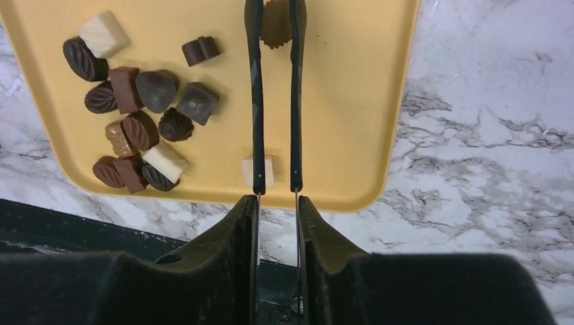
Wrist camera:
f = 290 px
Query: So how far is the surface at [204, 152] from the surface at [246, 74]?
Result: The distance from the surface at [204, 152] to the surface at [246, 74] is 8.3 centimetres.
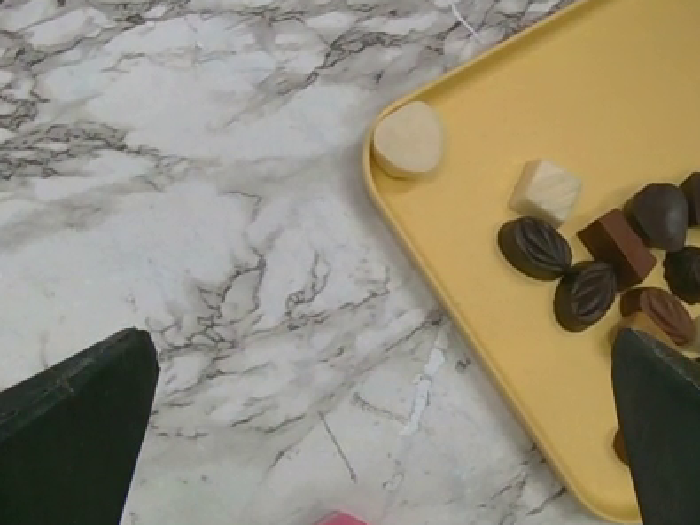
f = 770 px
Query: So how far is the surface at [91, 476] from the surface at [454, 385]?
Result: The distance from the surface at [91, 476] to the surface at [454, 385] is 23.4 centimetres.
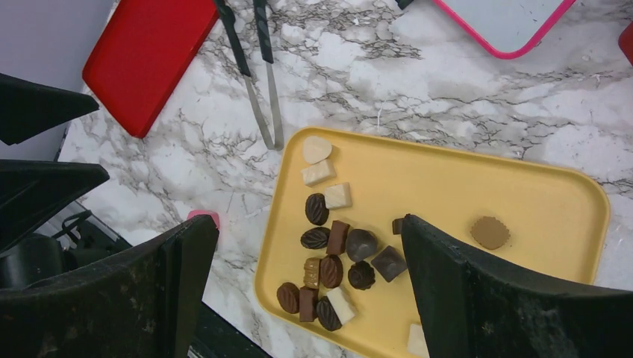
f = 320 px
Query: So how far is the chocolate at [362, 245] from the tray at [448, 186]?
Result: The distance from the chocolate at [362, 245] to the tray at [448, 186] is 10.1 centimetres.
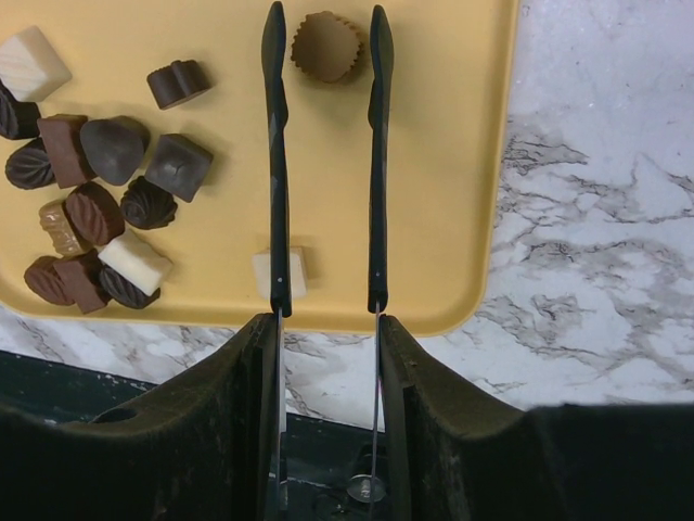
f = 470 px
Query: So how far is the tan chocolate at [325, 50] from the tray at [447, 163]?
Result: The distance from the tan chocolate at [325, 50] to the tray at [447, 163] is 7.9 centimetres.
